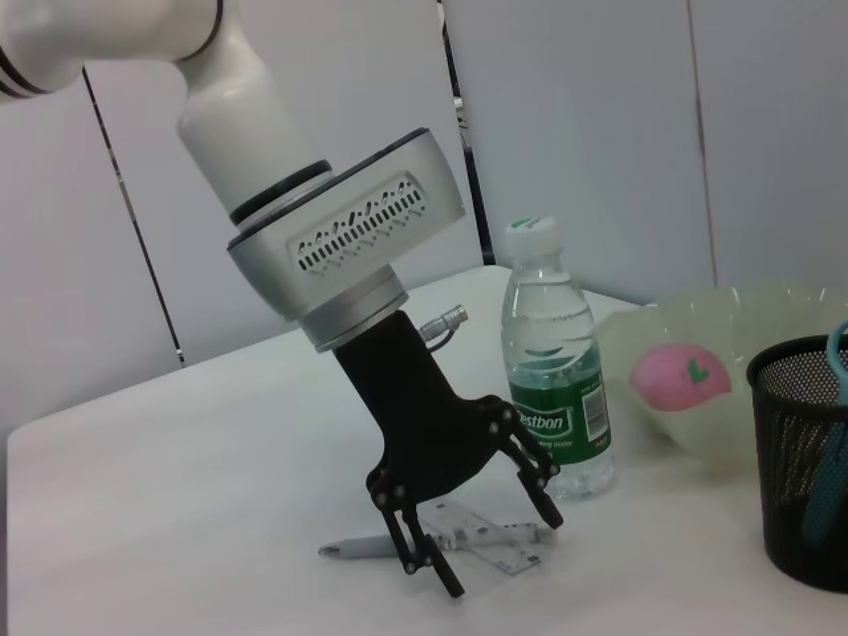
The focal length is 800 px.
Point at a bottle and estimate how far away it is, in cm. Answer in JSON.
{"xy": [551, 354], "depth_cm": 48.0}
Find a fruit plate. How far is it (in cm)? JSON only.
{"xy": [734, 321], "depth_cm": 64.7}
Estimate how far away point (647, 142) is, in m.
0.740
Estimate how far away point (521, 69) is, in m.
0.877
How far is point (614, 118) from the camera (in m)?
0.770
